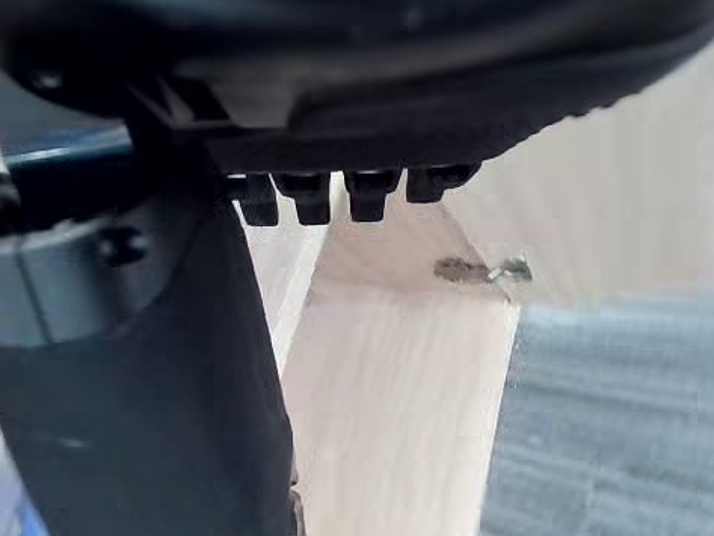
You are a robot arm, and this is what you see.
Of the spot at pixel [711, 138] and the spot at pixel [171, 535], the camera is farther from the spot at pixel [711, 138].
Looking through the camera, the spot at pixel [189, 435] is about 5.8 cm away.
Of the spot at pixel [562, 275] and the spot at pixel [17, 142], the shallower in depth is the spot at pixel [17, 142].
Along the camera's viewing axis, the spot at pixel [393, 420] is 62.8 cm out.
The spot at pixel [393, 420] lies at a distance from the spot at pixel [189, 435] of about 60.5 cm.
Seen from the camera, the spot at pixel [357, 415] lies at a depth of 65.6 cm.
A straight line from the spot at pixel [17, 142] to the spot at pixel [711, 138] would be 35.5 cm long.
